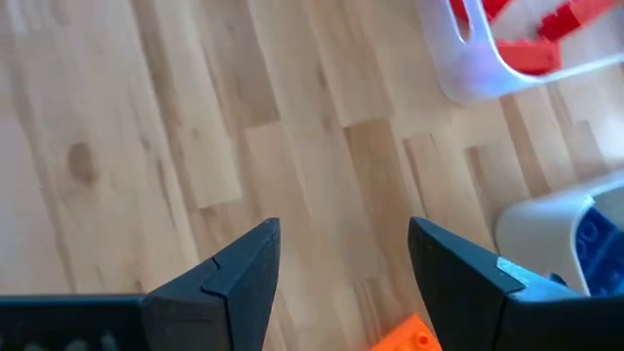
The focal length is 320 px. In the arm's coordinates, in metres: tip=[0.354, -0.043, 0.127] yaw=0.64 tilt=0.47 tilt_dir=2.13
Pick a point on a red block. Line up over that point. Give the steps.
Red block: at (579, 18)
Where the gripper would land: (324, 220)
Offset right in the image ≈ 0.190 m
Offset up in the image ≈ 0.154 m
Image right, in the arm's axes = (cos(yaw), sin(yaw)) = (cos(0.64), sin(0.64)) = (0.802, 0.597)
Image up, in the arm's axes = (-sin(yaw), cos(yaw)) = (-0.597, 0.802)
Move = offset right × image right + offset up × image up = 0.190 × (0.802, 0.597) + 0.154 × (-0.597, 0.802) = (0.060, 0.237) m
Target = tip + move = (0.354, -0.043) + (0.060, 0.237) = (0.414, 0.194) m
Distance to move = √(0.060² + 0.237²) = 0.244 m
Lined up before the move (within 0.02 m)? 0.244 ≥ 0.02, so no
